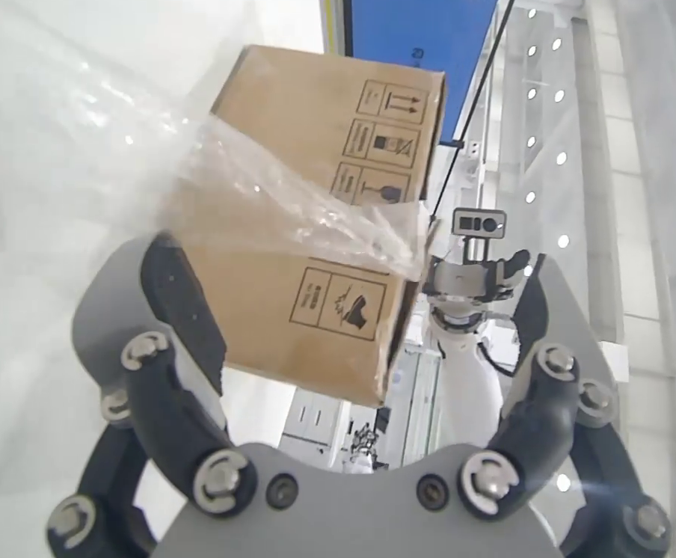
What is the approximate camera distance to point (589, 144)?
6.033 meters

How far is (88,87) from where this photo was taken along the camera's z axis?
0.160m

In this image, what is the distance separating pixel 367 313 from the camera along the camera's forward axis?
201 mm

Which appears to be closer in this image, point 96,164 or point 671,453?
point 96,164

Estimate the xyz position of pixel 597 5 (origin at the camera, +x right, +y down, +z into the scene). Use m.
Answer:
(4.951, -5.196, 5.755)

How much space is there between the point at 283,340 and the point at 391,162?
0.430ft

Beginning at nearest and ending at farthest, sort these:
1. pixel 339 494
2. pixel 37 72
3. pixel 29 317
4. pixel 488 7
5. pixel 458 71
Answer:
1. pixel 339 494
2. pixel 37 72
3. pixel 29 317
4. pixel 488 7
5. pixel 458 71

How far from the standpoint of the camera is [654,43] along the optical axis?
5.253 m

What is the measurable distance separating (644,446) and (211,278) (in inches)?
302.29

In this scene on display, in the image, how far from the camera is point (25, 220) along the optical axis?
152 mm

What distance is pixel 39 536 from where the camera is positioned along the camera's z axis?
7.83 inches

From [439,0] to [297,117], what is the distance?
2.500m

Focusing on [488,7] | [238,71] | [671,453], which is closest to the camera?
[238,71]

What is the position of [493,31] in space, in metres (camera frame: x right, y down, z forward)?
(1.027, -1.639, 2.129)

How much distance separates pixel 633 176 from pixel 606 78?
189.4 cm

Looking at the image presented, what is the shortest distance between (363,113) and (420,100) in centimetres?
4.3

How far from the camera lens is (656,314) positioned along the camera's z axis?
219.52 inches

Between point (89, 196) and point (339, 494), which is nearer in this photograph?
point (339, 494)

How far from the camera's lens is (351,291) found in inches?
8.08

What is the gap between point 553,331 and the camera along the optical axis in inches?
3.37

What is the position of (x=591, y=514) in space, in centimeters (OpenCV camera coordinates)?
(5.0, 4.8, 7.0)

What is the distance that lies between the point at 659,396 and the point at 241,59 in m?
7.806
